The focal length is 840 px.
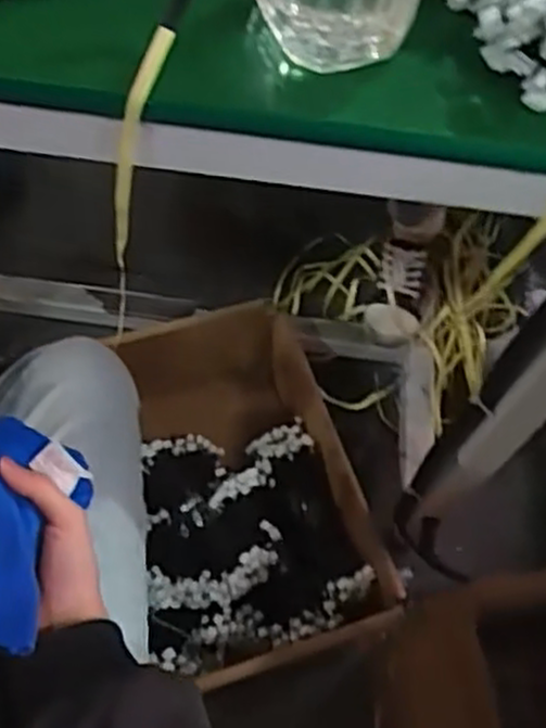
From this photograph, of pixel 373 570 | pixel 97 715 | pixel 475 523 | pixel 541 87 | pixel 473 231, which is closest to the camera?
pixel 97 715

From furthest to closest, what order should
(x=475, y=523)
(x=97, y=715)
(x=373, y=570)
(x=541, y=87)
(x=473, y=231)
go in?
(x=473, y=231) → (x=475, y=523) → (x=373, y=570) → (x=541, y=87) → (x=97, y=715)

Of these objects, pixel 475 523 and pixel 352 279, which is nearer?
pixel 475 523

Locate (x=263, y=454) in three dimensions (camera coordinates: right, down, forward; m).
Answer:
(-0.013, 0.116, 1.093)

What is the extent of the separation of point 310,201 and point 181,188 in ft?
0.694

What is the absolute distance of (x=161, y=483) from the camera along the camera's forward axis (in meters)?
1.047

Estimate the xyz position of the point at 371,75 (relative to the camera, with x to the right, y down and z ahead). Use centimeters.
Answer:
(5.7, -16.6, 47.7)

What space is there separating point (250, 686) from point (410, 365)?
47.3cm

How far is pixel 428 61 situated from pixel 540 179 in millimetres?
93

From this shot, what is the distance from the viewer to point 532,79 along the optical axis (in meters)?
0.460

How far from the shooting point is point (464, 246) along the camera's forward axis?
1319mm

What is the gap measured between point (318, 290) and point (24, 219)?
1.664 ft

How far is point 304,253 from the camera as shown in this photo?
4.401ft

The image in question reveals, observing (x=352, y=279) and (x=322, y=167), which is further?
(x=352, y=279)

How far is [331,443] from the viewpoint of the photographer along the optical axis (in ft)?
3.467

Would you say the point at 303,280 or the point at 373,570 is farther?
the point at 303,280

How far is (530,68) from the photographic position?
1.516 feet

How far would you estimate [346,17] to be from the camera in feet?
1.524

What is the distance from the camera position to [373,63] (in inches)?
18.61

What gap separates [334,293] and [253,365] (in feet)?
0.741

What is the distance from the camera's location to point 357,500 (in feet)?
3.345

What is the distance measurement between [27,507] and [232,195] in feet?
2.763

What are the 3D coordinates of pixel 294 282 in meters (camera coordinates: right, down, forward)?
(0.034, -0.130, 1.329)
